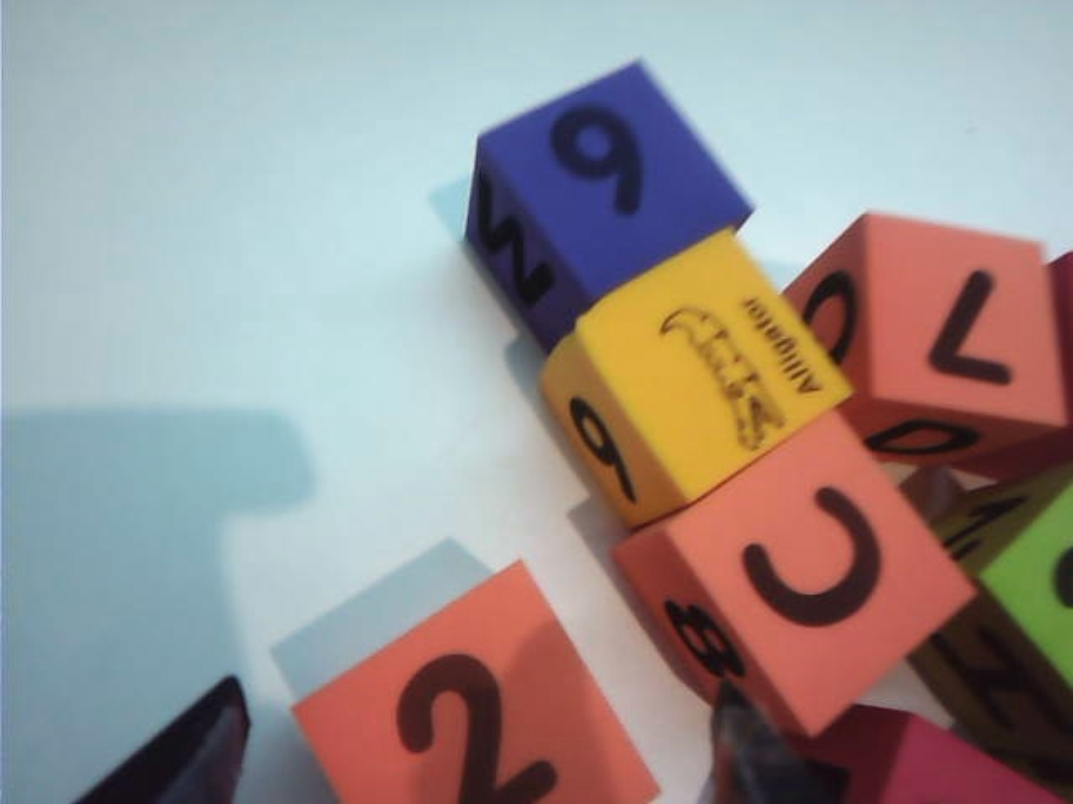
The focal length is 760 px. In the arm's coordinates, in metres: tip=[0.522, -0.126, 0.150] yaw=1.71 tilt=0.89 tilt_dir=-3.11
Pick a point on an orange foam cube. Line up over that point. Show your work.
Orange foam cube: at (795, 582)
Going straight down, the gripper lands at: (463, 707)
Error right in the image ≈ 0.067 m
Error up in the image ≈ 0.026 m
Image right, in the arm's axes = (cos(yaw), sin(yaw)) = (cos(1.71), sin(1.71)) = (-0.139, 0.990)
Image up, in the arm's axes = (-sin(yaw), cos(yaw)) = (-0.990, -0.139)
Move = error right × image right + error up × image up = 0.067 × (-0.139, 0.990) + 0.026 × (-0.990, -0.139) = (-0.035, 0.063) m
Goal = tip + move = (0.522, -0.126) + (-0.035, 0.063) = (0.487, -0.063) m
Distance to move = √((-0.035)² + 0.063²) = 0.072 m
Lined up to begin with (within 0.02 m)? 0.072 ≥ 0.02, so no
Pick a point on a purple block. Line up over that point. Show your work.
Purple block: at (594, 185)
Going straight down, the gripper lands at: (463, 707)
Error right in the image ≈ 0.023 m
Error up in the image ≈ 0.117 m
Image right, in the arm's axes = (cos(yaw), sin(yaw)) = (cos(1.71), sin(1.71)) = (-0.139, 0.990)
Image up, in the arm's axes = (-sin(yaw), cos(yaw)) = (-0.990, -0.139)
Move = error right × image right + error up × image up = 0.023 × (-0.139, 0.990) + 0.117 × (-0.990, -0.139) = (-0.119, 0.007) m
Goal = tip + move = (0.522, -0.126) + (-0.119, 0.007) = (0.403, -0.119) m
Distance to move = √((-0.119)² + 0.007²) = 0.119 m
Lined up to begin with (within 0.02 m)? 0.119 ≥ 0.02, so no
